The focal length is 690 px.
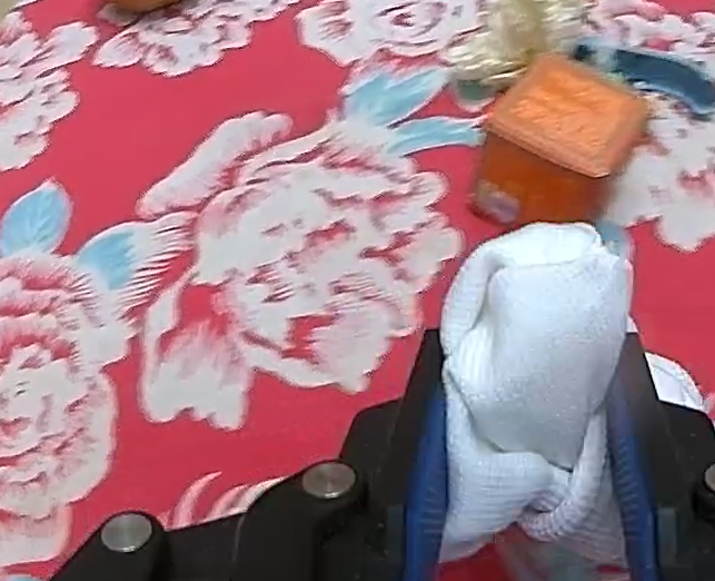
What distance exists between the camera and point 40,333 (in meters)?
0.224

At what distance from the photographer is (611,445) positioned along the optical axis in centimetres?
9.9

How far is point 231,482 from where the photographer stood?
0.194 meters

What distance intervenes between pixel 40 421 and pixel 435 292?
0.462 feet

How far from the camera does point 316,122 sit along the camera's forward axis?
0.280 m

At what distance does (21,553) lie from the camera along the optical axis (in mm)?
180

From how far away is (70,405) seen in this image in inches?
8.19

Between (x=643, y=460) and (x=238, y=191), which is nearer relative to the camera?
(x=643, y=460)

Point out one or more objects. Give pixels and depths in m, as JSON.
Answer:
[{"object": "orange box", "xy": [560, 141], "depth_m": 0.205}, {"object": "red flowered tablecloth", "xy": [105, 219], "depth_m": 0.252}, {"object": "crumpled white cloth", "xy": [533, 331], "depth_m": 0.099}, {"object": "crumpled cream wad", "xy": [522, 19], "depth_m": 0.248}]

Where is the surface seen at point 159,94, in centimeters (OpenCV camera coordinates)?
(-9.3, -8.4, 29.4)

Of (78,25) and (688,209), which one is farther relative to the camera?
(78,25)

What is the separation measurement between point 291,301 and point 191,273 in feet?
0.127

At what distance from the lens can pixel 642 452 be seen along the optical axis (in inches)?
3.19

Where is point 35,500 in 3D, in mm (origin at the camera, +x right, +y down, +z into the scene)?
(-103, 67, 190)

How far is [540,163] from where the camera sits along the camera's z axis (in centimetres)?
20.8

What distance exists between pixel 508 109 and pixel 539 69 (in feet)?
0.082

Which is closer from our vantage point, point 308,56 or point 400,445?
point 400,445

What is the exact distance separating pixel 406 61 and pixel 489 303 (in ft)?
0.736
